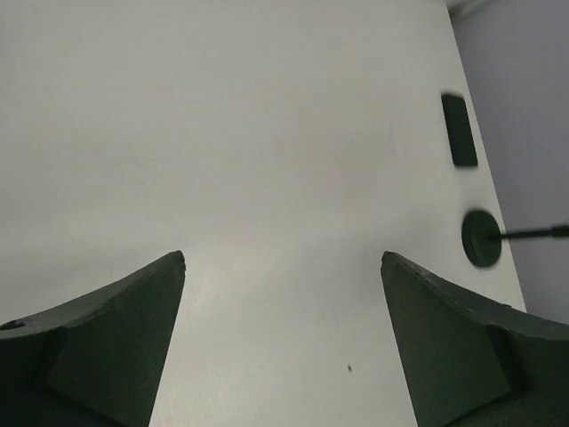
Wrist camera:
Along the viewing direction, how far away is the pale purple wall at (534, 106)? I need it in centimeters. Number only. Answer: 66.9
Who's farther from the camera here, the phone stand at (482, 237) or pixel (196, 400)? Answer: phone stand at (482, 237)
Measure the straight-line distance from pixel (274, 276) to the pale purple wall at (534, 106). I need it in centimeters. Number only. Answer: 63.4
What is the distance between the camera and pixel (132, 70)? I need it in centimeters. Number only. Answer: 33.7
